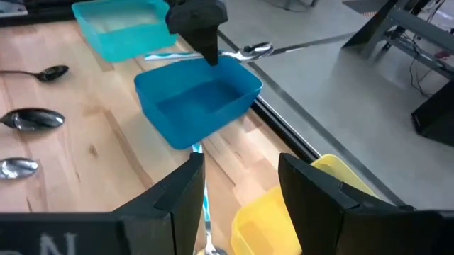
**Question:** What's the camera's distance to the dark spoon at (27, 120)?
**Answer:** 32.5cm.

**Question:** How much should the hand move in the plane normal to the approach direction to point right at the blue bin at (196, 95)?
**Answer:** Left by 6.8cm; down by 4.5cm.

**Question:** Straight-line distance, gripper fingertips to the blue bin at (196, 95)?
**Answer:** 34.5cm.

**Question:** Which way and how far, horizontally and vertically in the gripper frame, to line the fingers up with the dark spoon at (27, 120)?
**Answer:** Left by 29.4cm; down by 5.1cm.

